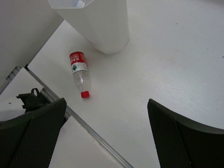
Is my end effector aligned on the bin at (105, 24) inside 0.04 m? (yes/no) no
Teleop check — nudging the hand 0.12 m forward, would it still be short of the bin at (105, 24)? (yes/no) yes
